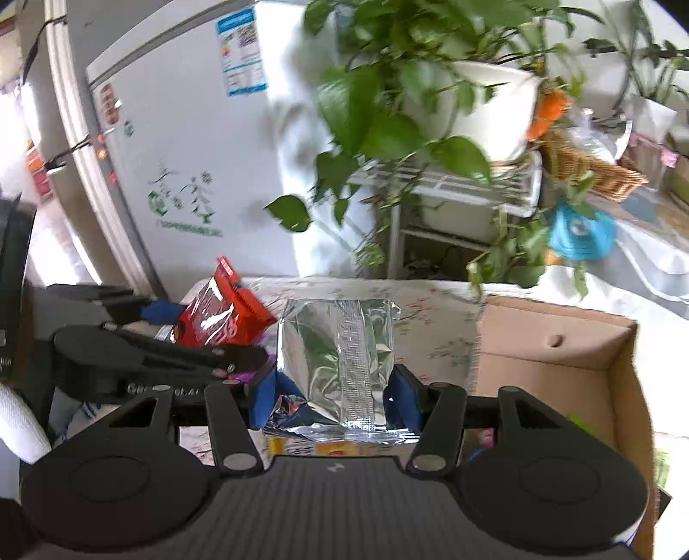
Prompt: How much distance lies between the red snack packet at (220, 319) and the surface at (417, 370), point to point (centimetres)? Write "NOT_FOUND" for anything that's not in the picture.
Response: Approximately 23 centimetres

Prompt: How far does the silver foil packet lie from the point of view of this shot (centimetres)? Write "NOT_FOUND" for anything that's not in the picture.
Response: Approximately 13 centimetres

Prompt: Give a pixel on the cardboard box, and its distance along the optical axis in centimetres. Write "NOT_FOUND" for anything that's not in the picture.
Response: (556, 358), 29 centimetres

